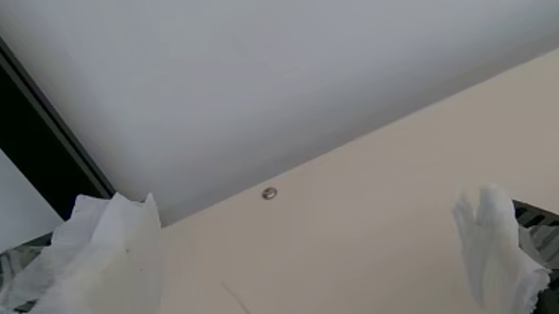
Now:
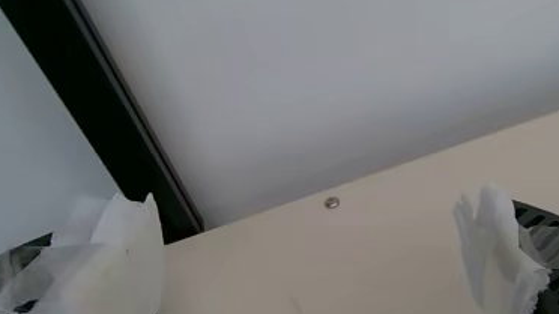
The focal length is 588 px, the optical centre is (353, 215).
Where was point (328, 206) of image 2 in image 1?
[265, 197]
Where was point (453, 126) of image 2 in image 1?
[387, 106]
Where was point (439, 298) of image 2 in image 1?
[381, 273]
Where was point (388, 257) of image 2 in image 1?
[328, 239]
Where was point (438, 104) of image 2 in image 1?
[369, 84]
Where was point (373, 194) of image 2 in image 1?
[310, 179]
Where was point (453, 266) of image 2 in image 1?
[393, 241]
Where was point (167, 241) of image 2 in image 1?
hidden
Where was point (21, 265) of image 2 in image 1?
on the gripper
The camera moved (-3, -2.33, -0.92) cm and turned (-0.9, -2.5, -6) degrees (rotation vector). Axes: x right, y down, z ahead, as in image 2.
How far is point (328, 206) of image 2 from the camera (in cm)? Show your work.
Same point in image 1: (265, 197)
Lens distortion: small
With the camera's turn undone = (265, 197) rotated by (0.9, 2.5, 6) degrees = (294, 180)
Disparity in x = 294 - 328 = -34 px
Pixels from centre = 294 - 353 = -59 px
Depth = (focal length * move right - pixels from centre * move ahead) / disparity = (588 * (-3) - (-59) * (-0.92)) / (-34) = (-1764 - 54.28) / (-34) = -1818.28 / (-34) = 53.5 cm
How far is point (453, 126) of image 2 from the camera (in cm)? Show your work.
Same point in image 1: (387, 106)
Lens distortion: small
With the camera's turn undone = (387, 106) rotated by (0.9, 2.5, 6) degrees = (425, 102)
Disparity in x = 425 - 453 = -28 px
Pixels from centre = 425 - 353 = 72 px
Depth = (focal length * move right - pixels from centre * move ahead) / disparity = (588 * (-3) - 72 * (-0.92)) / (-28) = (-1764 - (-66.24)) / (-28) = -1697.76 / (-28) = 60.6 cm
